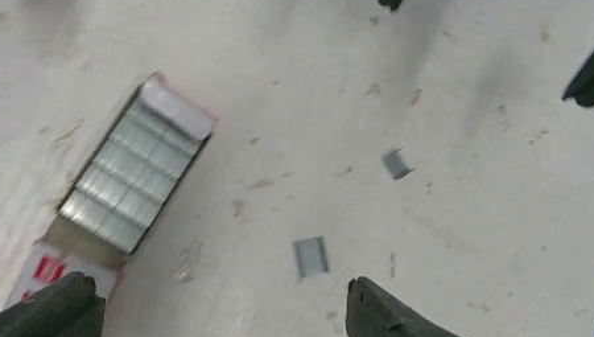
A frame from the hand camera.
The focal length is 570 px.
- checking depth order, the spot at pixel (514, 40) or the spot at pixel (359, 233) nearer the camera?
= spot at pixel (359, 233)
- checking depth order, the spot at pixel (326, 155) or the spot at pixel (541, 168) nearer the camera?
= spot at pixel (326, 155)
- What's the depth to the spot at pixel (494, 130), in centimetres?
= 32.5
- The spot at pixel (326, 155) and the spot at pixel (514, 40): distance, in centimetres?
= 13.6
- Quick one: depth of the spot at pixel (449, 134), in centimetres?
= 31.4
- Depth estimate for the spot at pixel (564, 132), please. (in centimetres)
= 34.3
